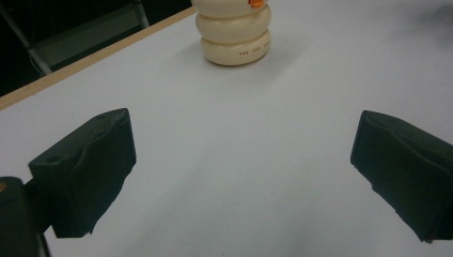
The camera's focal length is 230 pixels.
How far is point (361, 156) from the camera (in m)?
0.08
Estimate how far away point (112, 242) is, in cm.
16.7
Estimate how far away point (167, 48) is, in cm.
40.5
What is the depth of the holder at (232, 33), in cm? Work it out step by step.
Physical size ≈ 9.5 cm
Edges: (200, 33), (269, 33)
Size in pixels = 269 − 200 = 69 px
Distance from the camera = focal length × physical size ÷ size in pixels = 230 × 9.5 ÷ 69 = 31.7 cm
